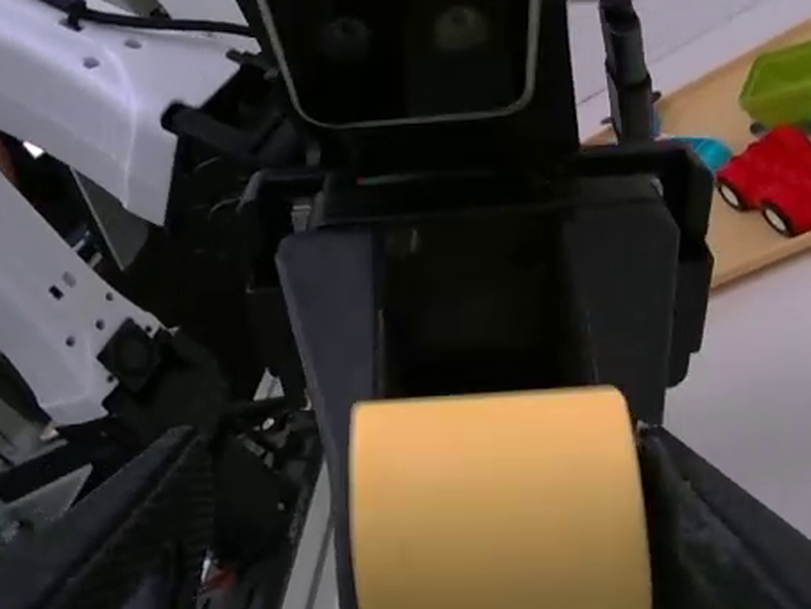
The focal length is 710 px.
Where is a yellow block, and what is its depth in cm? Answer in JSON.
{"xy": [500, 507], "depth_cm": 7.7}
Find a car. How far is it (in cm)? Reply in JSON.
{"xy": [802, 185], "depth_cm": 42.8}
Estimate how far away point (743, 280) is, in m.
0.437
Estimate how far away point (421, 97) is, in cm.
13.2
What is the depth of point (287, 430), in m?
0.537
